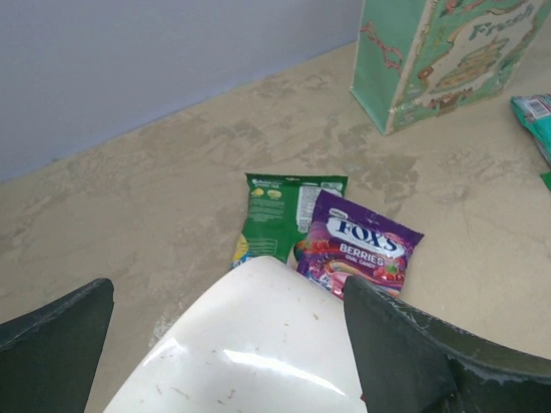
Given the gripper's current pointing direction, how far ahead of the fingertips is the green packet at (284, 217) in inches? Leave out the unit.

10.3

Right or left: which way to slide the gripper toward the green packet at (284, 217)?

right

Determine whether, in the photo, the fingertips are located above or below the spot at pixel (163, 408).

above

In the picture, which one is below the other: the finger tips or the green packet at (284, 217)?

the finger tips

